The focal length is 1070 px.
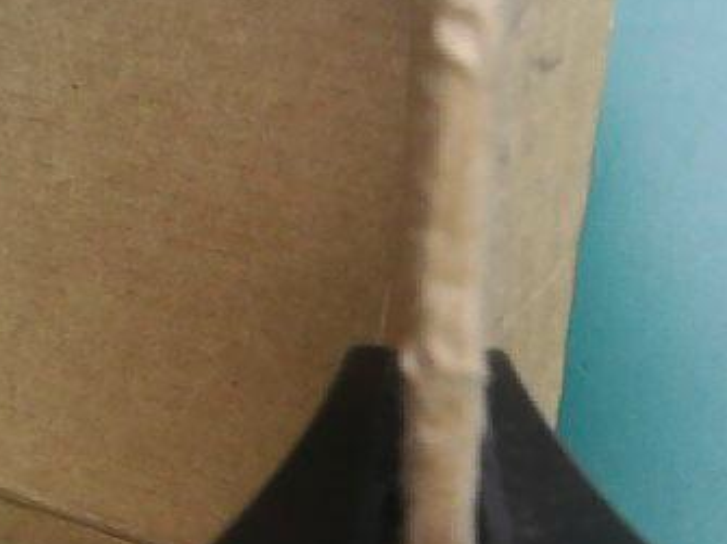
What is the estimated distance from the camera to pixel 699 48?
0.328 meters

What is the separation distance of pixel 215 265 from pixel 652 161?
178 mm

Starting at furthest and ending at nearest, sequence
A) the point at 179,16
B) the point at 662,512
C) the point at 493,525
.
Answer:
the point at 662,512 > the point at 179,16 > the point at 493,525

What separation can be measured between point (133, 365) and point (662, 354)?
0.574ft

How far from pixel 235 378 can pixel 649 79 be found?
0.621ft

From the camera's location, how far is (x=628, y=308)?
0.326 m

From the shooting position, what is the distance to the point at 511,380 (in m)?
0.111

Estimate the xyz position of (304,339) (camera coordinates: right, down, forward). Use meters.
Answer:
(-0.010, 0.012, 0.194)

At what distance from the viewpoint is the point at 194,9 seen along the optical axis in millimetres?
188

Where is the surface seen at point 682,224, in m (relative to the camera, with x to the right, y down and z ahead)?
(0.097, -0.014, 0.325)

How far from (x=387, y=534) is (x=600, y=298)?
0.248m

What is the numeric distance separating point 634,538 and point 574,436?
24.8cm

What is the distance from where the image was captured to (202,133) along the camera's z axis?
0.630 feet

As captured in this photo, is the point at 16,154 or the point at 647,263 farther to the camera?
the point at 647,263

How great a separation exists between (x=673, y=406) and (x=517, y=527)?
0.820 feet

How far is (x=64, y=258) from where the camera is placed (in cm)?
20.8

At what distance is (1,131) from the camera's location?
207 mm

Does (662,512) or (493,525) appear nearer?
(493,525)

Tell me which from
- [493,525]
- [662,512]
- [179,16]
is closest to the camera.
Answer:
[493,525]

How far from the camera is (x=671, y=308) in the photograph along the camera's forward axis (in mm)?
323

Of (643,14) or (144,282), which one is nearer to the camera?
(144,282)

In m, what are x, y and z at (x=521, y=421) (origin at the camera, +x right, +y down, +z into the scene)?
(0.015, 0.014, 0.101)

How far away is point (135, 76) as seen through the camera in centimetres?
19.4
